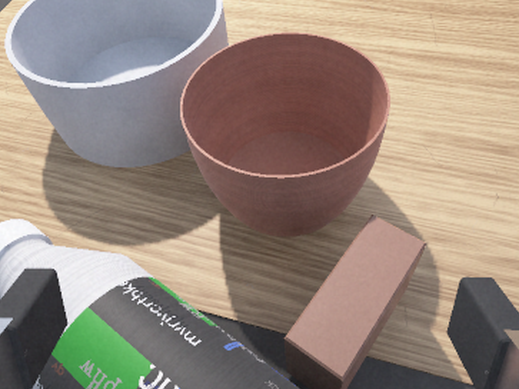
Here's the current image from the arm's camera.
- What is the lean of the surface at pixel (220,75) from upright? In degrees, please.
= 2
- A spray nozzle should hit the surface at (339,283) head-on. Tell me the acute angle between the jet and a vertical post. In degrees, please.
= 0
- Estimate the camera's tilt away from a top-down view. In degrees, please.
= 36
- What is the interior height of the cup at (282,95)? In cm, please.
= 5.9
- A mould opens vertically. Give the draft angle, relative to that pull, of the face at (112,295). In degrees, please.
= 66
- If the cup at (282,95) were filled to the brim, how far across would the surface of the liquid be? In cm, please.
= 8.6
